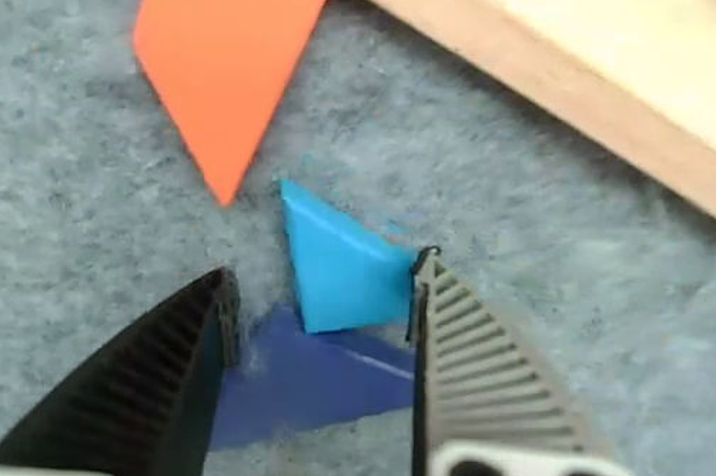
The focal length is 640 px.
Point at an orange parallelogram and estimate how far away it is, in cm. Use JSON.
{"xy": [237, 3], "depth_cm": 9.7}
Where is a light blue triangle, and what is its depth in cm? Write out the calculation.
Pixel: (343, 267)
Edge pixels: (291, 258), (393, 244)
Apparent span = sqrt((393 - 291)^2 + (258 - 244)^2) = 103 px
Physical span: about 2.0 cm
Depth = focal length * physical span / apparent span = 640 * 2.0 / 103 = 12.4 cm
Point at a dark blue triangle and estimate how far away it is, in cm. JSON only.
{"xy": [310, 375], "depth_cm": 13.8}
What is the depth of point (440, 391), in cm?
9.0
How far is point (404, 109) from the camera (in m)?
0.116
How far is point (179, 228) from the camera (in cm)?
13.0
